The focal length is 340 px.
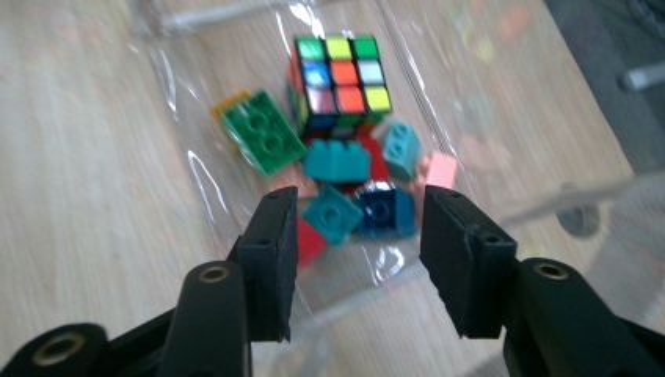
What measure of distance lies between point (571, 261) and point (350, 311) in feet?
0.656

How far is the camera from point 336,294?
9.34 inches

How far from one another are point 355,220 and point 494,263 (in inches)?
6.17

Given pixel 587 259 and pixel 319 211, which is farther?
pixel 587 259

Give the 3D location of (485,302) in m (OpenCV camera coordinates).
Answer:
(0.033, 0.025, 0.073)

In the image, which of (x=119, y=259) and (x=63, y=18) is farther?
(x=63, y=18)

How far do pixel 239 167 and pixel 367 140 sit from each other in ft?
0.305

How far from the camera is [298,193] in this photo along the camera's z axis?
247 millimetres

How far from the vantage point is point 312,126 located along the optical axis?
0.218 meters

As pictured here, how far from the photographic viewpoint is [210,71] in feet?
0.836

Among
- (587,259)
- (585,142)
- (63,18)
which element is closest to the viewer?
(63,18)

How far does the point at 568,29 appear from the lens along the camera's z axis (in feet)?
4.207

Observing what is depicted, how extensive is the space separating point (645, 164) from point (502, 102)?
1.314 meters

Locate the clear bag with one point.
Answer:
[236, 95]

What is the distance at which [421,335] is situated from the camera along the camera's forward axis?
9.67 inches

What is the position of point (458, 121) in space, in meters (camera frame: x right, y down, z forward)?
(0.110, -0.058, 0.296)

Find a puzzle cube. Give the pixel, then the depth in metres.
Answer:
(341, 77), 0.212 metres

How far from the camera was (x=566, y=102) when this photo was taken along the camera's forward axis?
331 millimetres

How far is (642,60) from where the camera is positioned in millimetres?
1331
